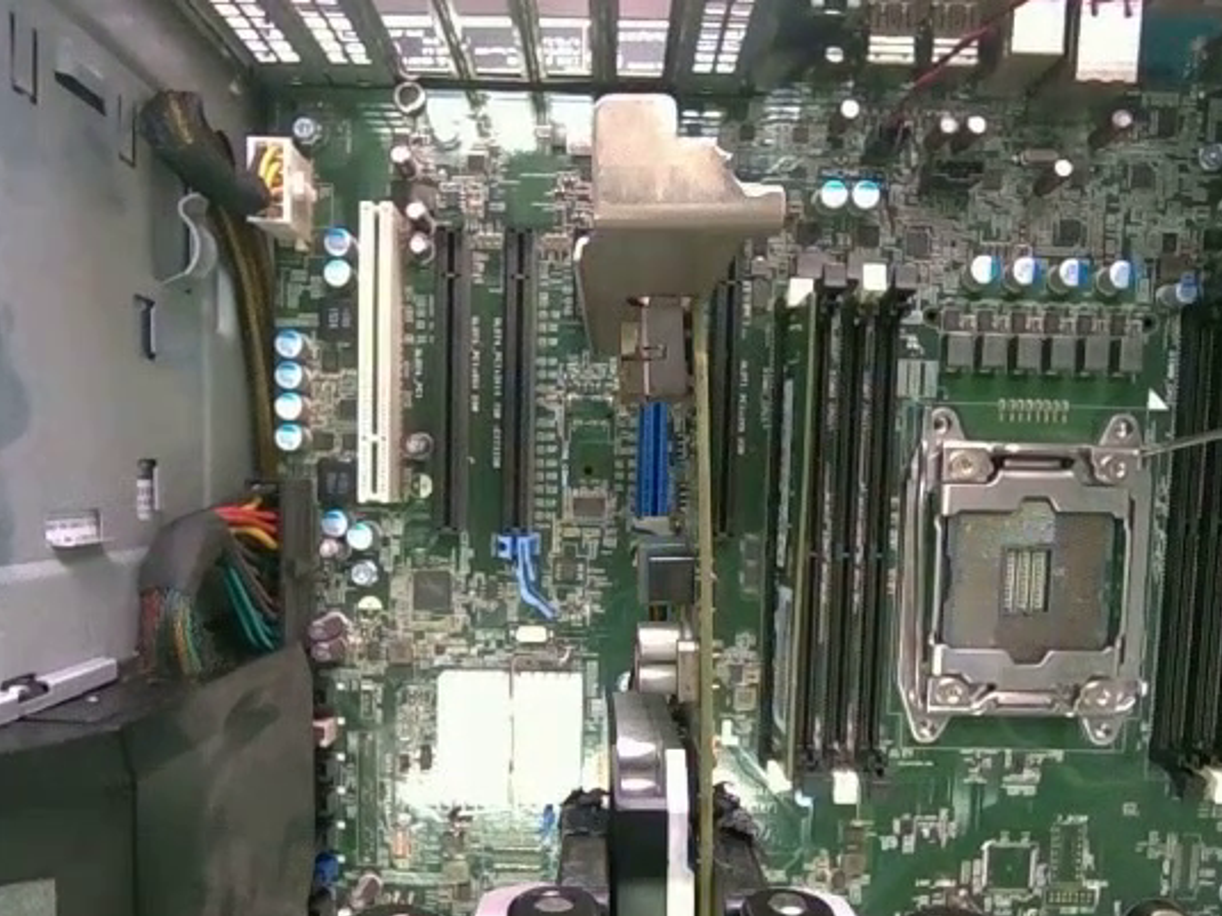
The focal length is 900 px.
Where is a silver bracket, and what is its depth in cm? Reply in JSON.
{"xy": [26, 695], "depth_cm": 16.6}
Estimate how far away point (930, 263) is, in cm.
26.9
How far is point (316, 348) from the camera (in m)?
0.269
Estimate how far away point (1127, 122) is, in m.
0.258
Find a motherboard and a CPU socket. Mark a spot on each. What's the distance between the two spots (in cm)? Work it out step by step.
Motherboard: pixel (1010, 622), depth ~ 27.5 cm
CPU socket: pixel (1026, 535), depth ~ 27.3 cm
Offset across the image ~ 2.7 cm
Depth offset = 27.5 - 27.3 = 0.2 cm
Straight-line distance = sqrt(offset across the image**2 + depth offset**2) = sqrt(2.7**2 + 0.2**2) = 2.7 cm
